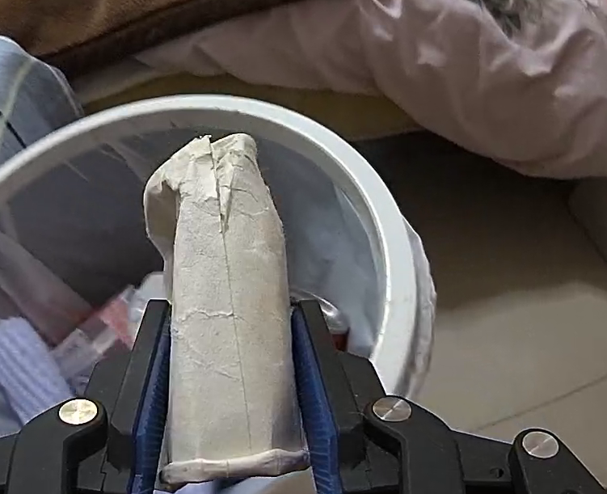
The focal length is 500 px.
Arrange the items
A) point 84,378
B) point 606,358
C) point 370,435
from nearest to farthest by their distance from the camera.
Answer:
point 370,435 < point 84,378 < point 606,358

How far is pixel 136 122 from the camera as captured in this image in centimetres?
26.4

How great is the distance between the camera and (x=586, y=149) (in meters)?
0.653

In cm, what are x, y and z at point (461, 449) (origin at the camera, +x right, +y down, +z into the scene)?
(2.8, 3.5, 7.8)

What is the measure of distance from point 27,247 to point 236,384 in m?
0.233

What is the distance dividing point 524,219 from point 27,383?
0.900 metres

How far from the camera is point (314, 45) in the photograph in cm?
56.5

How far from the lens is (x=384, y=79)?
0.603m

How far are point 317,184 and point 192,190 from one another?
0.136m

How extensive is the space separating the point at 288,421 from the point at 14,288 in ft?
0.771

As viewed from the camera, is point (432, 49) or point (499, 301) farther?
point (499, 301)

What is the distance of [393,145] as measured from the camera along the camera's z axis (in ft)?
3.427

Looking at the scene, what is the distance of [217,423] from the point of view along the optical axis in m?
0.084

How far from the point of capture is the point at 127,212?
297 mm

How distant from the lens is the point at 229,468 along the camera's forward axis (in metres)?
0.080

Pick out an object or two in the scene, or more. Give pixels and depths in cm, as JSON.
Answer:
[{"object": "open trash bin", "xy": [361, 176], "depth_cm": 21.3}, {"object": "crumpled paper bag", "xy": [228, 289], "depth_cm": 9.8}]

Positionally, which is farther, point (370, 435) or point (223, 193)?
point (223, 193)

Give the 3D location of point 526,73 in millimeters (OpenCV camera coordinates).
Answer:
(314, -226, 606)
